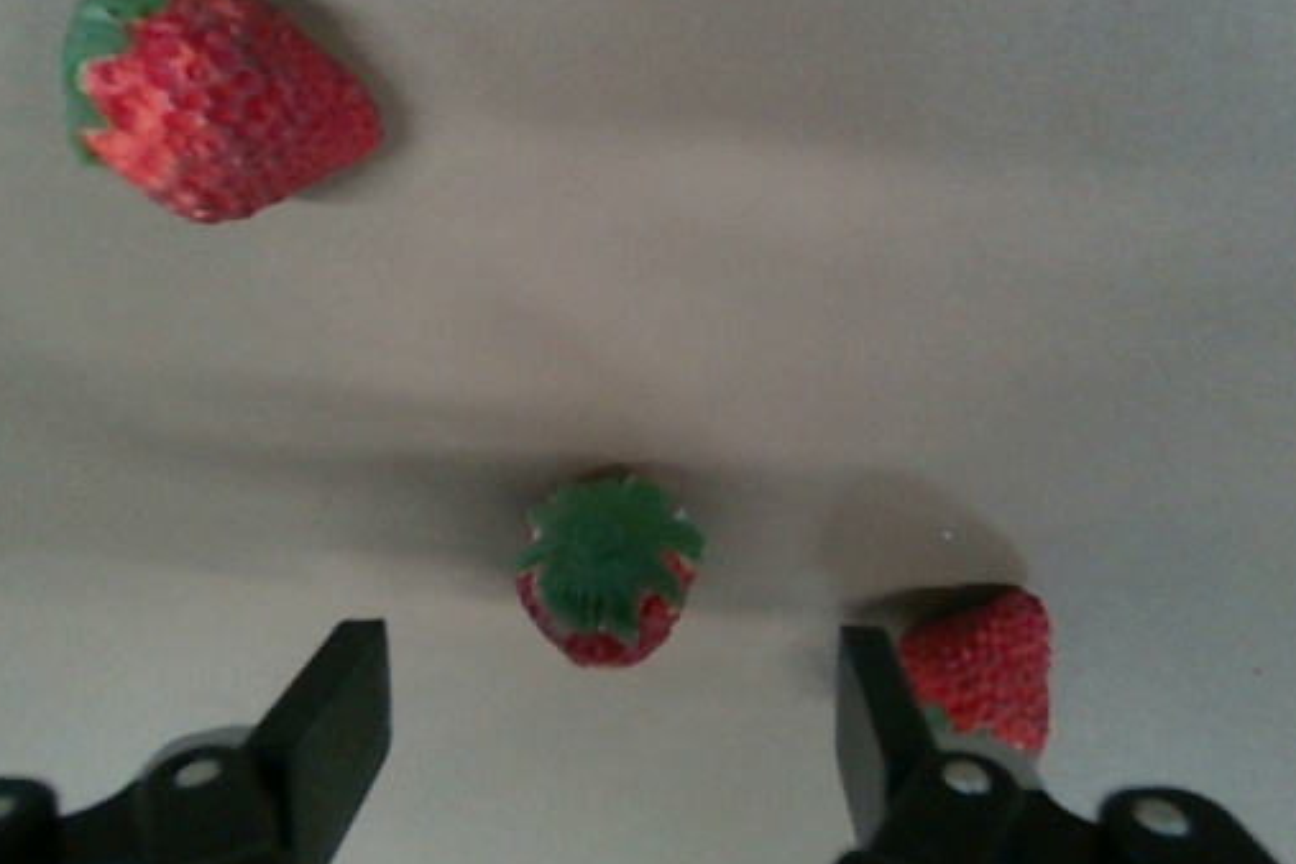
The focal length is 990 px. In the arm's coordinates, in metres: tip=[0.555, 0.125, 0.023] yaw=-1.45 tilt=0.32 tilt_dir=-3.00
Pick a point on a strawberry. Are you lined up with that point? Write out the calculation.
Strawberry: pixel (200, 93)
Going straight down, the gripper lands at: (621, 663)
Gap right in the picture: about -0.048 m
Gap up in the picture: about 0.096 m
Picture right, in the arm's axes = (cos(yaw), sin(yaw)) = (cos(-1.45), sin(-1.45)) = (0.121, -0.993)
Picture up, in the arm's axes = (-sin(yaw), cos(yaw)) = (0.993, 0.121)
Move = gap right * picture right + gap up * picture up = -0.048 * (0.121, -0.993) + 0.096 * (0.993, 0.121) = (0.090, 0.059) m
Goal = tip + move = (0.555, 0.125) + (0.090, 0.059) = (0.645, 0.184) m
Distance to move = sqrt(0.090^2 + 0.059^2) = 0.108 m
Lined up (within 0.02 m)? 0.108 >= 0.02, so no
